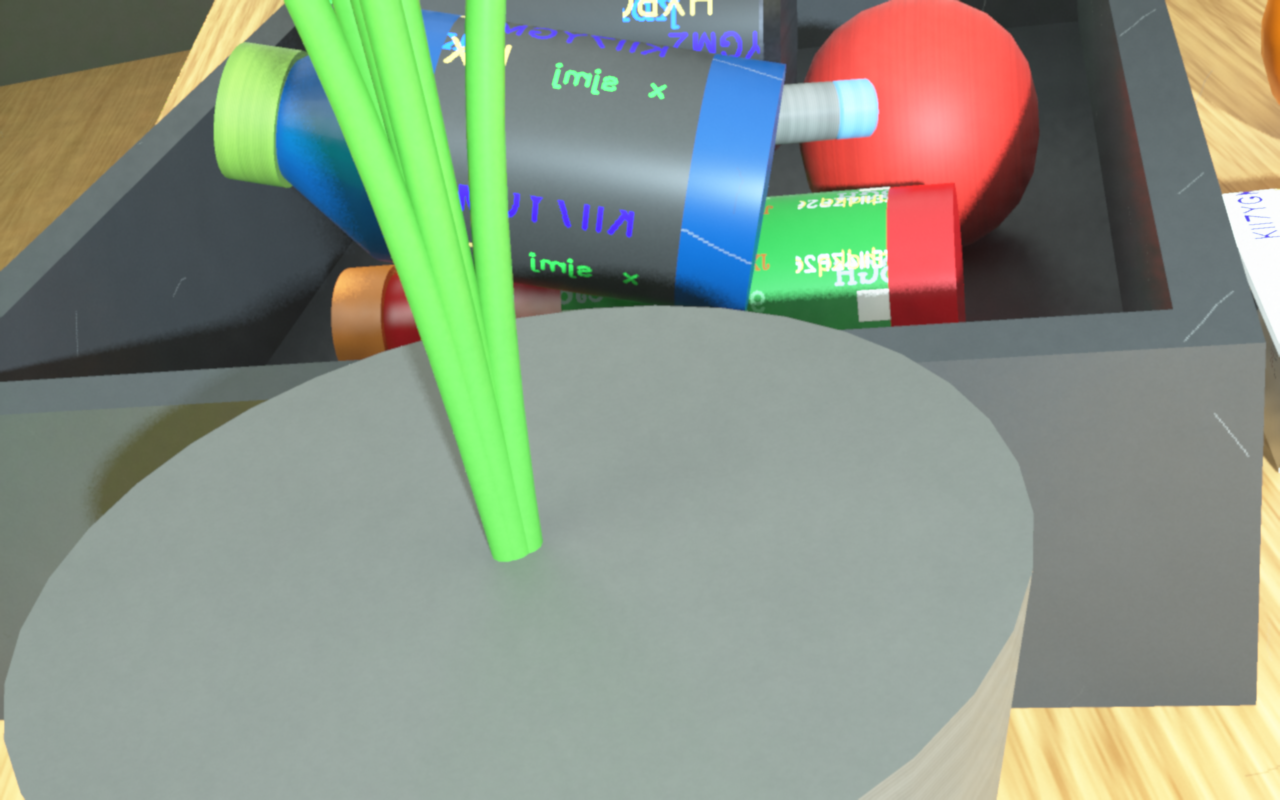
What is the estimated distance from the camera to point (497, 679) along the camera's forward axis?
177 millimetres

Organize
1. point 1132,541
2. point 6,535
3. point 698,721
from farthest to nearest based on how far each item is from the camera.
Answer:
point 6,535
point 1132,541
point 698,721

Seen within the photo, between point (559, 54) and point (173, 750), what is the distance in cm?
20.6

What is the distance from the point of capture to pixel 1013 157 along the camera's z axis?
439mm

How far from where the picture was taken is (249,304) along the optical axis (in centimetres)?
47.3

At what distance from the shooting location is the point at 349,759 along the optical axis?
169 millimetres

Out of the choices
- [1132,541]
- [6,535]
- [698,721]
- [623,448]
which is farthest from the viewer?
[6,535]

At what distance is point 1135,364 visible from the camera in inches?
10.78

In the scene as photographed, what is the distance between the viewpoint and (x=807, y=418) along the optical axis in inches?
8.31

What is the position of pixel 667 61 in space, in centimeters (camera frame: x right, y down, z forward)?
(0.6, -7.0, 35.0)

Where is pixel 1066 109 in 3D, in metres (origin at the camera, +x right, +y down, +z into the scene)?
(0.137, -0.094, 0.546)

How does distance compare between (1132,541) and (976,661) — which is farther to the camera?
(1132,541)

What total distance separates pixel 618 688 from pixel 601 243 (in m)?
0.185

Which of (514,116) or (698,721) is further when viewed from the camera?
(514,116)

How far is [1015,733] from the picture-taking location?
30.9cm

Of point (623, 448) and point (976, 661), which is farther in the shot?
point (623, 448)

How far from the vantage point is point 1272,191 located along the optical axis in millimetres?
416

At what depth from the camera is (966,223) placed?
445 mm

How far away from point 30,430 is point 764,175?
0.490 feet

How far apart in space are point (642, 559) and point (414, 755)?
0.119ft

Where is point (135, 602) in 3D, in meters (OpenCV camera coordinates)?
(-0.059, 0.024, 0.200)

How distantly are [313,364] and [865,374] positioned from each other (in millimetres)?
132

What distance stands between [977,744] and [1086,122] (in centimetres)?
39.9
